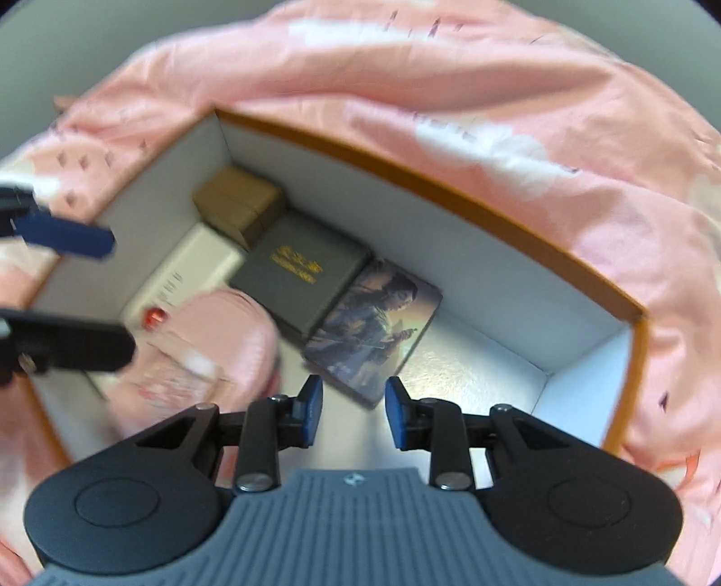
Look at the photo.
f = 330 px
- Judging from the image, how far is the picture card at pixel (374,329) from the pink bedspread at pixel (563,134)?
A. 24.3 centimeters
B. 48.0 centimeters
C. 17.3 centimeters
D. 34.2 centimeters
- A.
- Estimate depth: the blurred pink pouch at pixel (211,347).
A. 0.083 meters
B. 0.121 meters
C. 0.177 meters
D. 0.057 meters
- C.
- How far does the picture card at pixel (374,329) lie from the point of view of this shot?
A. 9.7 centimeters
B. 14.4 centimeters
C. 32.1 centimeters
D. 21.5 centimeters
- D.
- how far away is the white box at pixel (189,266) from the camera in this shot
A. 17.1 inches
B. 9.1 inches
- B.
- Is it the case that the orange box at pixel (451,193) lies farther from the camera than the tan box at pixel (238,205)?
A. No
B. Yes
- A.
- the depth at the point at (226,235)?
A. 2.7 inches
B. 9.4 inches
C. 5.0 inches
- B.
